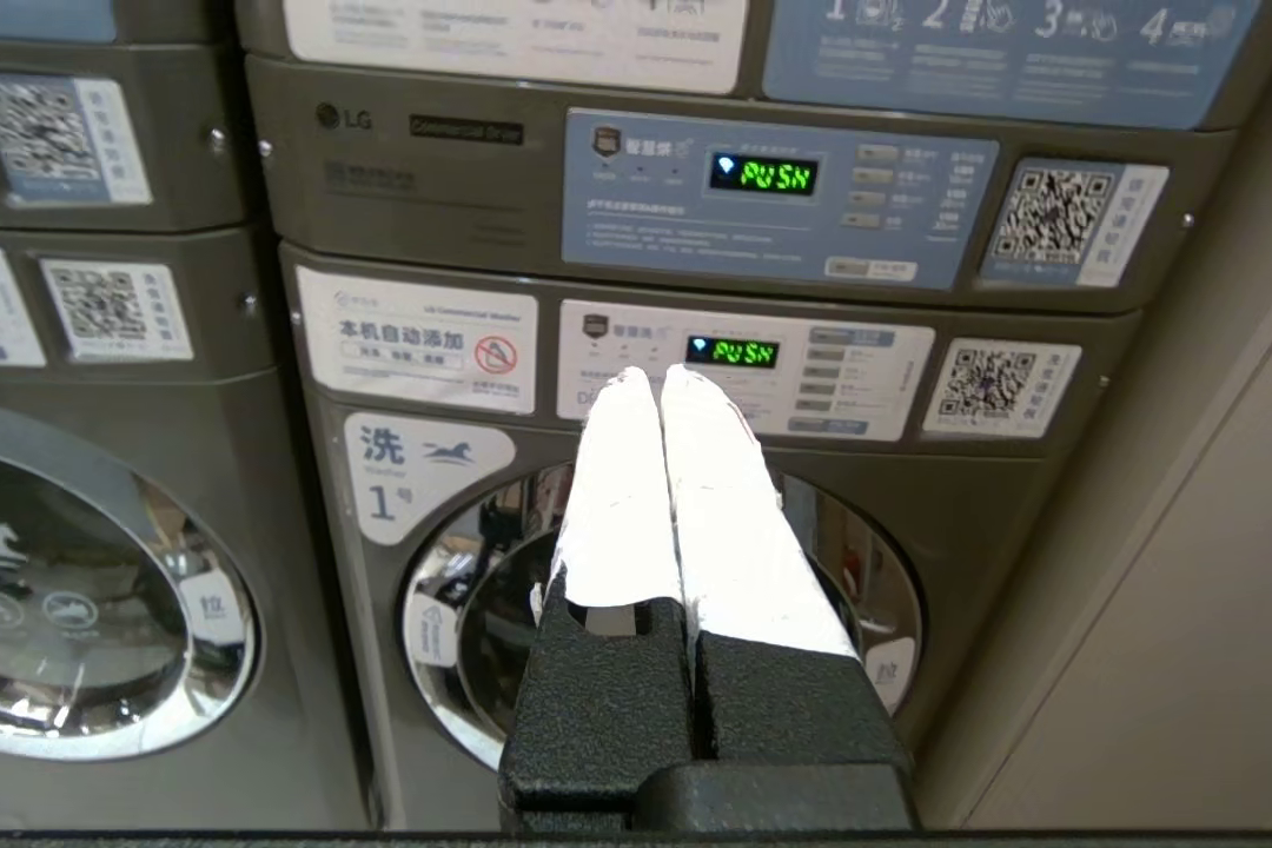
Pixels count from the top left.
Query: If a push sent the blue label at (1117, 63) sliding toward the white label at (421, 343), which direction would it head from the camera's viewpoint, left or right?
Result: left
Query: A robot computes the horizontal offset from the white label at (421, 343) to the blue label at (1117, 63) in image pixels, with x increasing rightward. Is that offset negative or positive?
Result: positive
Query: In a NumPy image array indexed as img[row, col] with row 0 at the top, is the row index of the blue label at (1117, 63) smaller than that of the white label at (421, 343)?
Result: yes
